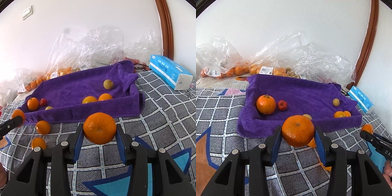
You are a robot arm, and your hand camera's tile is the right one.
1. Which of the purple towel seen at x=299, y=92 and the small red fruit seen at x=282, y=105 is the camera farther from? Reply in plain English.
The purple towel is more distant.
2. Say the depth of the spot at pixel x=277, y=94. In centimeters, please. Reply in plain English.
Depth: 27.3 centimetres.
3. Please give distance of the spot at pixel x=267, y=114 from the purple towel seen at x=299, y=92. In centimeters, please. Reply in plain English.
That's roughly 16.8 centimetres.
